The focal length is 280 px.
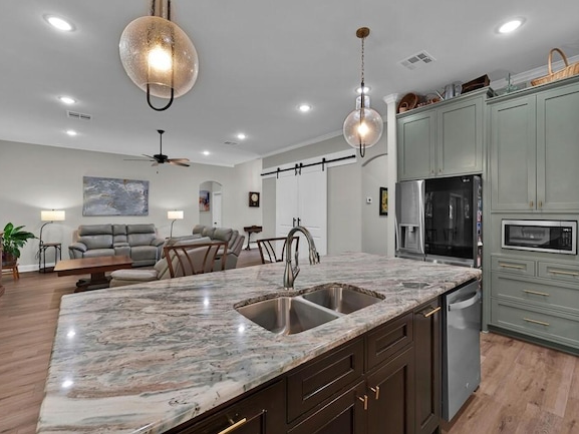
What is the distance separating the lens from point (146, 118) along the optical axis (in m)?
4.42

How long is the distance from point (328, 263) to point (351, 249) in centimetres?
295

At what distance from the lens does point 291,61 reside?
9.17ft

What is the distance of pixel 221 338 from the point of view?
909 mm

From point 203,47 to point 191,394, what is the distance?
9.17 feet

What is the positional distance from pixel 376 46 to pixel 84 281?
535 centimetres

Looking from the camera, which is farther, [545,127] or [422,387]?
[545,127]

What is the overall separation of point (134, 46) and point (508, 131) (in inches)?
129

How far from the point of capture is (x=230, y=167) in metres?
8.90

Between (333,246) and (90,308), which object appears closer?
(90,308)

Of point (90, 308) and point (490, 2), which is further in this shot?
point (490, 2)

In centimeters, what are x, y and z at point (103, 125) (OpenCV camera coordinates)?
(-318, -156, 476)

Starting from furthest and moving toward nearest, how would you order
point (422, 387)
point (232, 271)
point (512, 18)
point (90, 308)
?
point (512, 18) > point (232, 271) > point (422, 387) > point (90, 308)

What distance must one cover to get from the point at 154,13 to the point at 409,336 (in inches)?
76.1

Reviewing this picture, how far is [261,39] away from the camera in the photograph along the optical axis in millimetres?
2443

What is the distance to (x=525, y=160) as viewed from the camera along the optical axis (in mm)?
2753

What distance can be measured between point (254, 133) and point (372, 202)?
8.27 ft

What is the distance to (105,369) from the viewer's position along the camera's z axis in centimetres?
72

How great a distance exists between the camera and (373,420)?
1.14 metres

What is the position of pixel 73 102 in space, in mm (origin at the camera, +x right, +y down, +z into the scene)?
(-2913, -1540, 3745)

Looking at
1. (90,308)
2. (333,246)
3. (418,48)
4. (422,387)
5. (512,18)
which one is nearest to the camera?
(90,308)

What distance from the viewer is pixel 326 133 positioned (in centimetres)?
536

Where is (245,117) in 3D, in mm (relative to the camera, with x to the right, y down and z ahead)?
(-704, -1567, 4444)
